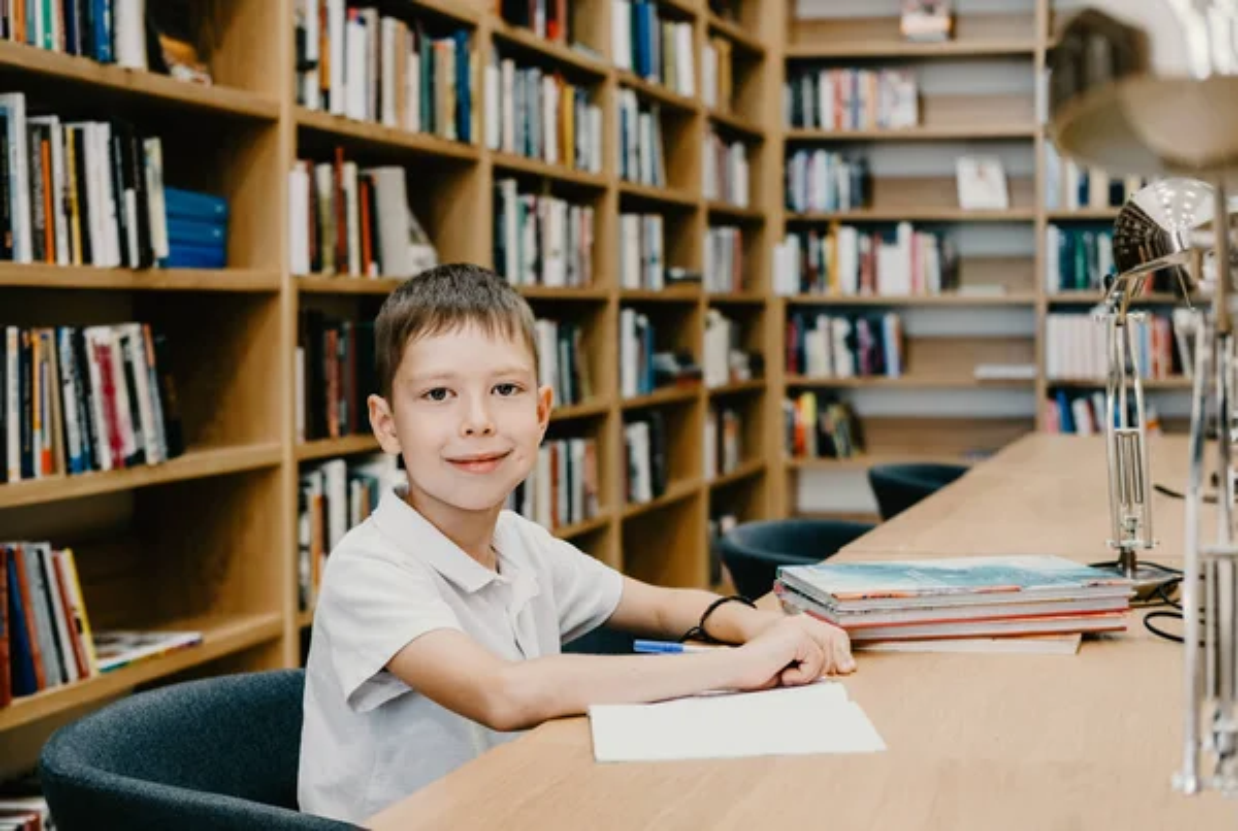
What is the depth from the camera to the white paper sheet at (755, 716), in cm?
120.9
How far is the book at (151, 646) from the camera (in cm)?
253.1
